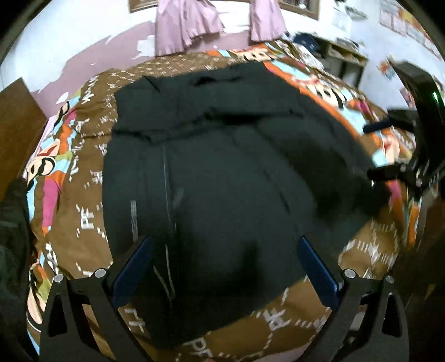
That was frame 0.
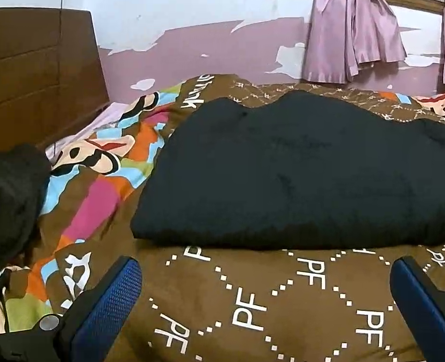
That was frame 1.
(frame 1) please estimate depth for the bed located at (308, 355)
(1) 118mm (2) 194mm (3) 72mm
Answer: 2
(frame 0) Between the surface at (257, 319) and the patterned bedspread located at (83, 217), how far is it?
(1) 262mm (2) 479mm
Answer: 1
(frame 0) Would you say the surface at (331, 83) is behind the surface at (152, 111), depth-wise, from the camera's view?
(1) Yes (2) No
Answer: 1
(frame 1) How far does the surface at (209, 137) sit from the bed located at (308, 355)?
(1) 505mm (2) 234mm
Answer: 2
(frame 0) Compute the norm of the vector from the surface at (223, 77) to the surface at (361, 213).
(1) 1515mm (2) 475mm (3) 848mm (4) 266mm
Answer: 2
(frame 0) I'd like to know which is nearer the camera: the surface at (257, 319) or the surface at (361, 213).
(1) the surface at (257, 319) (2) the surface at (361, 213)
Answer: 1
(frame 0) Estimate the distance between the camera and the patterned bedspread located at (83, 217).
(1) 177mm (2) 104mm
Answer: 1
